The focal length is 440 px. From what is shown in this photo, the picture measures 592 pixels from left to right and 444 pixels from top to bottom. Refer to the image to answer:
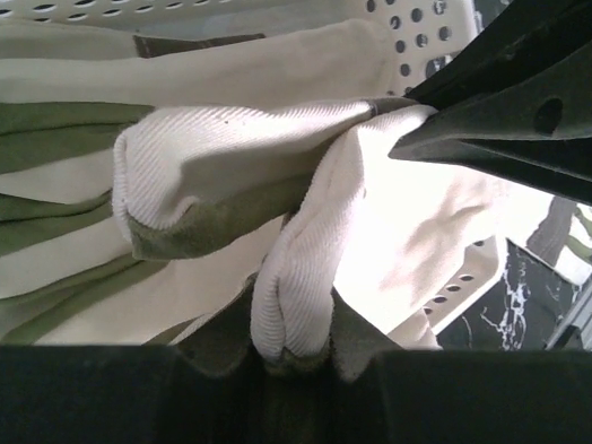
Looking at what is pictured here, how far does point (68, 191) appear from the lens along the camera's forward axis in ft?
0.593

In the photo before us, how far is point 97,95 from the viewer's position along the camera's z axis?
181 mm

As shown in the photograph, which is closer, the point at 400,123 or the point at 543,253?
the point at 400,123

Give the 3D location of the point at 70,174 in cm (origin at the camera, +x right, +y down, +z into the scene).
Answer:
(-9.2, -1.9, 18.0)

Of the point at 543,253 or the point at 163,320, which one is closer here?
the point at 163,320

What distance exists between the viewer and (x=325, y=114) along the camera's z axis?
110mm

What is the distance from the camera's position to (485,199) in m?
0.220

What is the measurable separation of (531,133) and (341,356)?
73 millimetres

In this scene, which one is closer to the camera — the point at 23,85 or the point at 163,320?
the point at 23,85

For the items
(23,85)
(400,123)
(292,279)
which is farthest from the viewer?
(23,85)

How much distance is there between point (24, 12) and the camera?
16.1 centimetres

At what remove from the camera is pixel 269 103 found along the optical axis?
0.243m

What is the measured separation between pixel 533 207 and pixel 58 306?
17.11 inches

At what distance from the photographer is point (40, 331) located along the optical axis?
0.595ft

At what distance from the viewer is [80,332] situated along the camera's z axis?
0.191 m

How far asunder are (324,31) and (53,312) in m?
0.199

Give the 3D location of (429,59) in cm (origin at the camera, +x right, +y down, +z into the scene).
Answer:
(8.3, -10.0, 27.1)

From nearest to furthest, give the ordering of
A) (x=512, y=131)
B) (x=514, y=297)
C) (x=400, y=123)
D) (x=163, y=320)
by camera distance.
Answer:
(x=512, y=131) < (x=400, y=123) < (x=163, y=320) < (x=514, y=297)

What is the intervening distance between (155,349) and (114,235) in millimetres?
174

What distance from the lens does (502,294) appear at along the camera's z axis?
1.489 feet

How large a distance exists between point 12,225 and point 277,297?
141 millimetres

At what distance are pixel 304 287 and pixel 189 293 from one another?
149mm

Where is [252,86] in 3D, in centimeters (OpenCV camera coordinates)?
(-2.2, -7.0, 22.8)
